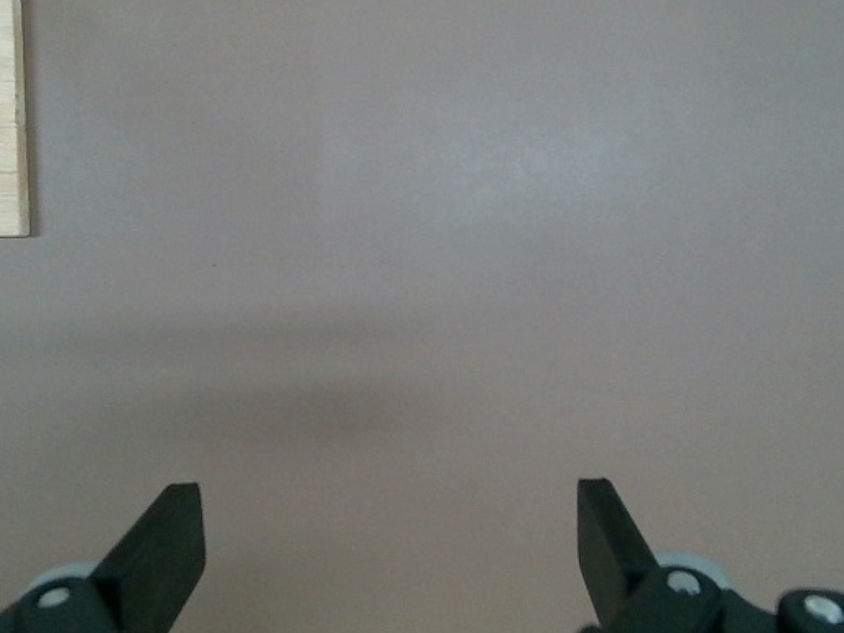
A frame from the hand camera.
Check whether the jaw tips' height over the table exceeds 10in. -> Yes
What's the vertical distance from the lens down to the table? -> 25.7in
